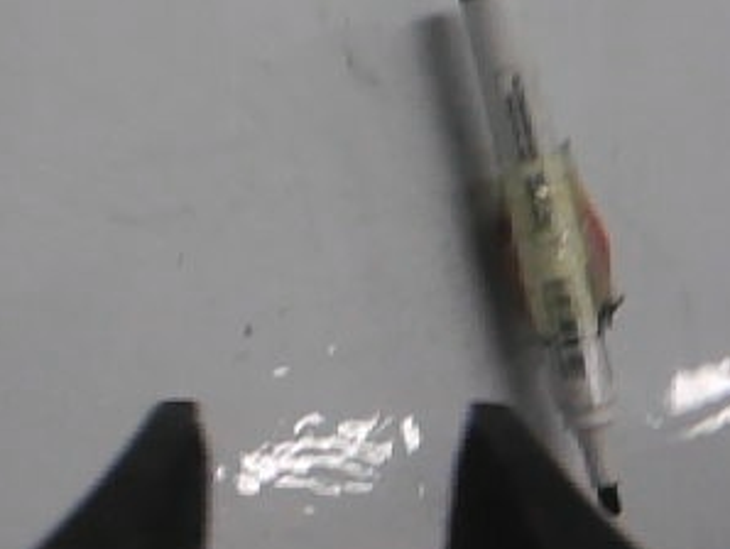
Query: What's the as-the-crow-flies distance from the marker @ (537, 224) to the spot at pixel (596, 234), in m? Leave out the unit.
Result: 0.024
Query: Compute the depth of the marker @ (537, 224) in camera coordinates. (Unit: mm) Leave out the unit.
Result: 276
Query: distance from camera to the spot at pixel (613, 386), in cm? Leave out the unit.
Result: 30.4
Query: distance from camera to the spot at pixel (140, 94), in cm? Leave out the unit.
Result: 26.5
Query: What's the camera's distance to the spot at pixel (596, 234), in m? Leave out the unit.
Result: 0.293
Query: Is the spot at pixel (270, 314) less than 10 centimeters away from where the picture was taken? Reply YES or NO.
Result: NO
